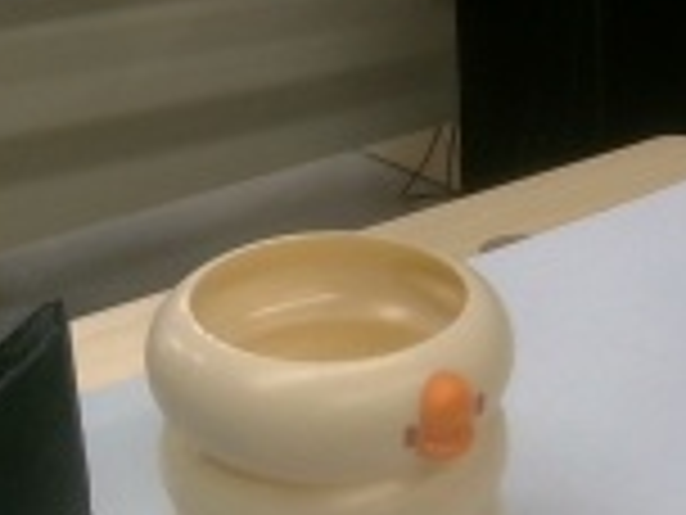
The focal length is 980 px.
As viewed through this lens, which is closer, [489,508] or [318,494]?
[318,494]

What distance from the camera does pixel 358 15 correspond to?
5.992ft

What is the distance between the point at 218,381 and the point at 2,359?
0.17 meters

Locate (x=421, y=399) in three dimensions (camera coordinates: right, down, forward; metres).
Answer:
(0.020, 0.035, 0.240)

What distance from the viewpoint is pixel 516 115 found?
1576 millimetres

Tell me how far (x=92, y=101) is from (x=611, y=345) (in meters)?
1.26

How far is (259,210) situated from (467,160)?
2.039 ft

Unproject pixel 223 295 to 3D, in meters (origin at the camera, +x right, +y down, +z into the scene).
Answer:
(-0.035, 0.012, 0.297)

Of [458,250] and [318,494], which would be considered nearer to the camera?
[318,494]

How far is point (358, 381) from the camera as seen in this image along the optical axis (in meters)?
0.24

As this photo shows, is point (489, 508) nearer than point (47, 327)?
No

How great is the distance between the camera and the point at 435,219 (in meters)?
0.62

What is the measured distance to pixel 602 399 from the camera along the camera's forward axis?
0.39 meters

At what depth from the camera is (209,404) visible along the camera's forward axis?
0.25 metres

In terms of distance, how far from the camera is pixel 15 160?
1511 mm

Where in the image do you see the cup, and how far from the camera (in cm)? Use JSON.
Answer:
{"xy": [336, 444], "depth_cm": 24.0}

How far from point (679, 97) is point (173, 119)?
824 mm

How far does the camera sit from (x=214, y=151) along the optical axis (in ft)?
5.67
